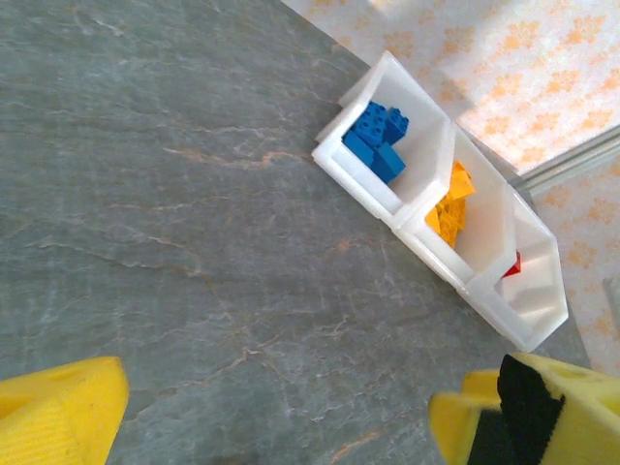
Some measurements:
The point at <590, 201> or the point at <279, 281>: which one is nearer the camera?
The point at <279, 281> is the nearer one.

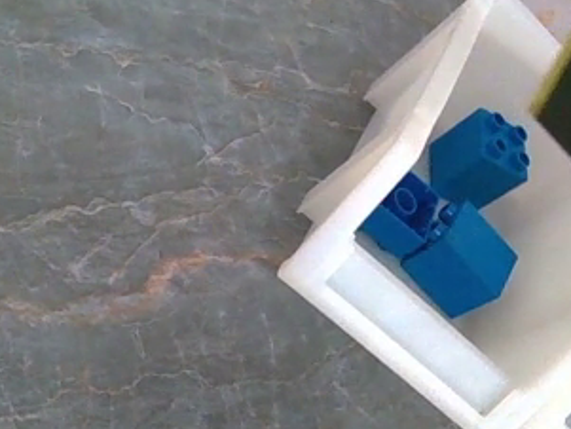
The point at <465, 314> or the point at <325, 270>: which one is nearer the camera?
The point at <325, 270> is the nearer one.

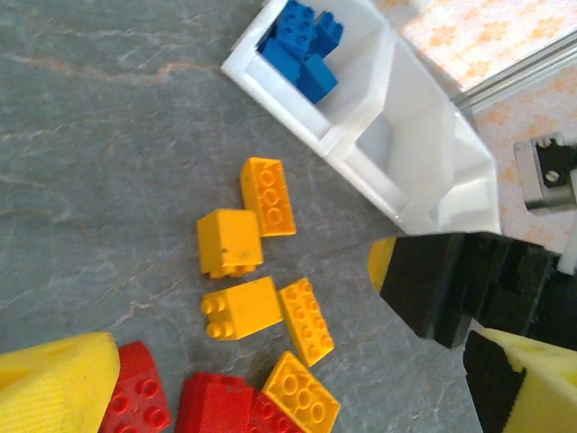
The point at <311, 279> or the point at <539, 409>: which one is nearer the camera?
The point at <539, 409> is the nearer one.

